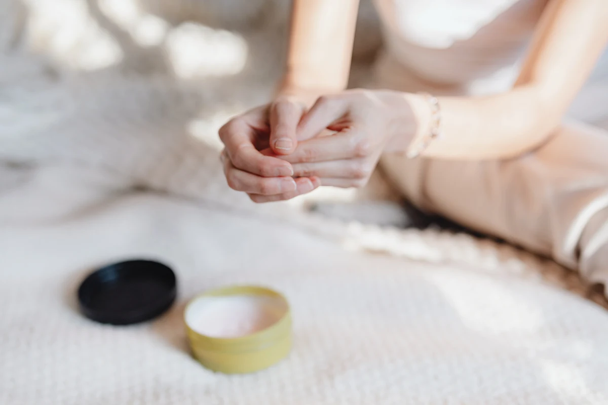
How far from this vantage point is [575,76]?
77 cm

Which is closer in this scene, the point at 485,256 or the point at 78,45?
the point at 485,256

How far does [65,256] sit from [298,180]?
15.0 inches

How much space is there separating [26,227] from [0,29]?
51cm

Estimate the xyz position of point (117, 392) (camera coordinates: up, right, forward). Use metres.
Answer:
(-0.19, -0.19, 0.57)

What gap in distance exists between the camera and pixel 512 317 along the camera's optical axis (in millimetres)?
669

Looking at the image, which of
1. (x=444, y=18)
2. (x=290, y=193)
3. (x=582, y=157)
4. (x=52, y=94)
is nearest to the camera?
(x=290, y=193)

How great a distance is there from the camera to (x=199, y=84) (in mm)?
1186

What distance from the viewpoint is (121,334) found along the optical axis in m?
0.64

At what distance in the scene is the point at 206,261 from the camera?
2.57 feet

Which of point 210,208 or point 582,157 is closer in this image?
point 582,157

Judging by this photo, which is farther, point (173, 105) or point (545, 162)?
point (173, 105)

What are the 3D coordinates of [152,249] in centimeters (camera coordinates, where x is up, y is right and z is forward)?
(-7, -22, 81)

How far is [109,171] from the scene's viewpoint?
3.23 feet

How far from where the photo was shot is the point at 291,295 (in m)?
0.71

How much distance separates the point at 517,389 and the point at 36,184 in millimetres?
778

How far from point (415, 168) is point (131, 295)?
0.48 m

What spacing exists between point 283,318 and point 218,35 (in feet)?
2.67

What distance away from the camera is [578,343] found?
624mm

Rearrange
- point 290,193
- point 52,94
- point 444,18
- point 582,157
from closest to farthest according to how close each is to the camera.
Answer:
point 290,193, point 582,157, point 444,18, point 52,94

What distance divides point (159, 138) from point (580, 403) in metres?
0.80

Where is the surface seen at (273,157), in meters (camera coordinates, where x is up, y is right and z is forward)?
(0.05, -0.03, 0.57)

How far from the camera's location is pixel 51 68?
1.10 metres
